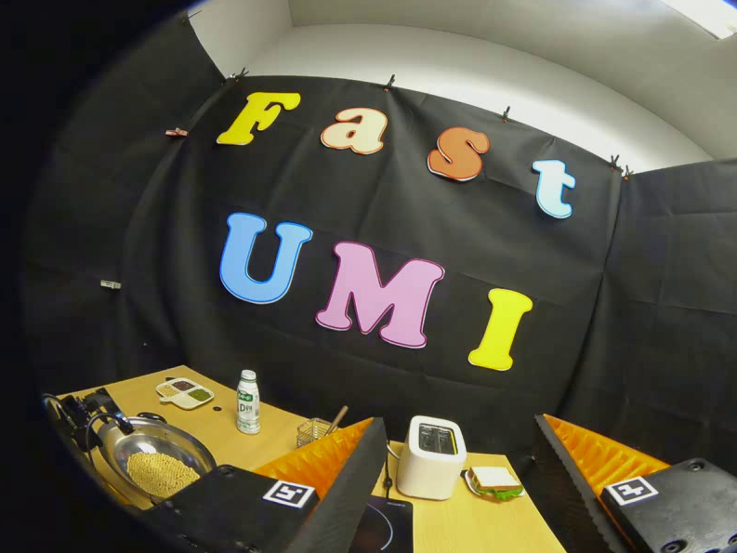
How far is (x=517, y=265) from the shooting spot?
942 millimetres

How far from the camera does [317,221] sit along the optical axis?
1.027m

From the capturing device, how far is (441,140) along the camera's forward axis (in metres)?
1.034

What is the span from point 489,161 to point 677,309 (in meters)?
0.926

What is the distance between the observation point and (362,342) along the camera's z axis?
97.5 cm

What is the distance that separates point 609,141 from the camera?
3.750 feet

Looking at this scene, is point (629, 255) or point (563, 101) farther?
point (563, 101)

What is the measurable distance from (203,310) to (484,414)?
1.097 meters

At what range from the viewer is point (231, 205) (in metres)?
0.994

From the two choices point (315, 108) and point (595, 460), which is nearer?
point (595, 460)

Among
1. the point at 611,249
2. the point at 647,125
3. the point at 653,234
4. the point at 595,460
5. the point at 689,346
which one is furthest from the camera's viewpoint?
the point at 647,125

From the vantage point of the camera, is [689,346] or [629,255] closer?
[689,346]

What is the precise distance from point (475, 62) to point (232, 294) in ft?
6.003

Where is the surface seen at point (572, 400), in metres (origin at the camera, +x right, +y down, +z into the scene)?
(0.724, 0.537, 0.833)

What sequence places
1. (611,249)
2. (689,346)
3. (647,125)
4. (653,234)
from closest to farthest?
(689,346)
(653,234)
(611,249)
(647,125)

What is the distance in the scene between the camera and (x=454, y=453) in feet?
1.621

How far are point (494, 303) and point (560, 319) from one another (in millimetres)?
274

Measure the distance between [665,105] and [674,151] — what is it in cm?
47.7

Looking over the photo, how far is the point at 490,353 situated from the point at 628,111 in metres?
2.127

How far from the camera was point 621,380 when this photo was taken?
2.203 feet

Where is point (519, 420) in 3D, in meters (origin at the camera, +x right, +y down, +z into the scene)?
(0.518, 0.615, 0.883)

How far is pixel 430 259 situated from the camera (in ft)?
3.208

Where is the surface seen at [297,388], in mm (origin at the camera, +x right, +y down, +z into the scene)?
(-276, 435, 986)
